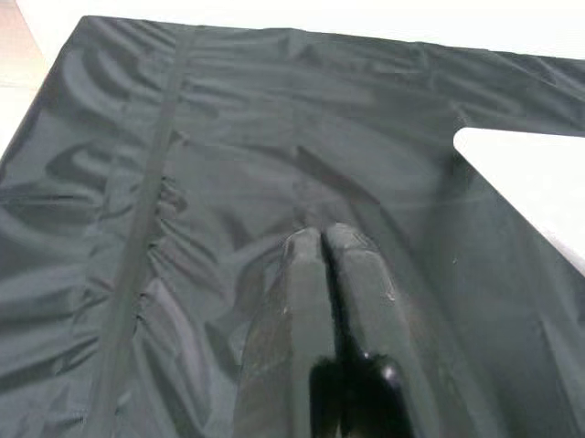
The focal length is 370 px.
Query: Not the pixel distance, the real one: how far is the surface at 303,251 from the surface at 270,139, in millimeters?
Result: ~281 mm
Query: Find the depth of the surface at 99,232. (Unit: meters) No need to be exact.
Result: I'd say 0.26 m.
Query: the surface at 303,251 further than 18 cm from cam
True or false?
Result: False.
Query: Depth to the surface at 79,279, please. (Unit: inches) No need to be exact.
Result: The surface at 79,279 sits about 9 in away.
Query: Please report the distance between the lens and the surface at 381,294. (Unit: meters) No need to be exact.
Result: Its depth is about 0.06 m.
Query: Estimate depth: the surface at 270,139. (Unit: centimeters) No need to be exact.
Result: Looks like 34 cm.
